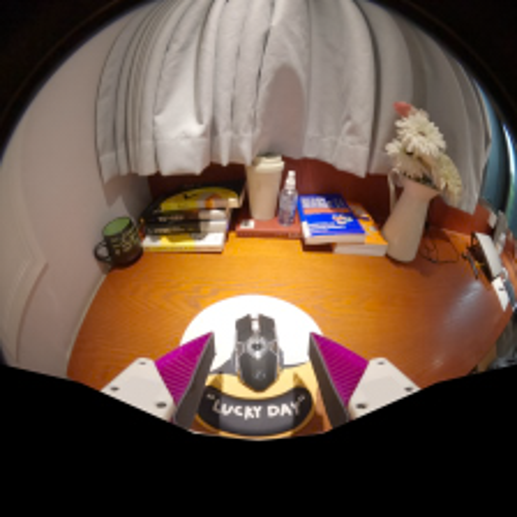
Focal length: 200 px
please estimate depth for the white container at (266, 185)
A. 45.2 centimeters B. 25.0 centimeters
A
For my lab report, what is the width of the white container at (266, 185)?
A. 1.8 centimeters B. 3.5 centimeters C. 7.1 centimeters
C
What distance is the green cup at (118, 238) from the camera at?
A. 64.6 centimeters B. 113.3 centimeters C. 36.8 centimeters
C
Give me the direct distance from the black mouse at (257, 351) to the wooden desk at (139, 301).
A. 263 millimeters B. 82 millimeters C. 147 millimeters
A
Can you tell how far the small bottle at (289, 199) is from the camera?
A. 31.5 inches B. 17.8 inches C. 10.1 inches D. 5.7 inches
B
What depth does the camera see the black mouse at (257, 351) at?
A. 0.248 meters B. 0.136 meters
A
